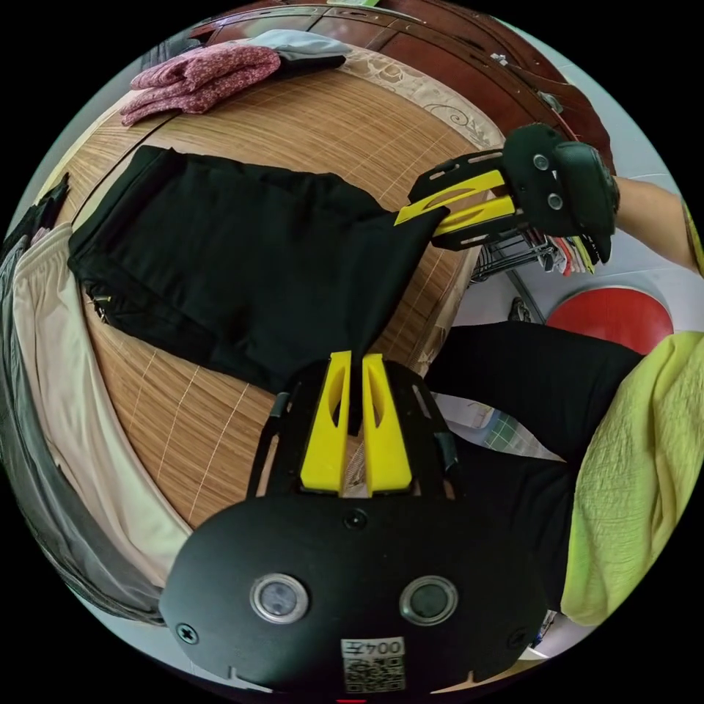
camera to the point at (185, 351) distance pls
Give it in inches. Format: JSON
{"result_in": 7.1}

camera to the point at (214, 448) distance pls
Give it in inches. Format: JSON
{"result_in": 7.9}

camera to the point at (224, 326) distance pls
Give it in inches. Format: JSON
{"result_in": 7.6}

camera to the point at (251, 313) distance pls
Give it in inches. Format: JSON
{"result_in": 8.0}

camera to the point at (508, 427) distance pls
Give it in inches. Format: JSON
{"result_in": 17.4}

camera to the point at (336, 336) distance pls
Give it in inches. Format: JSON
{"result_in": 9.0}

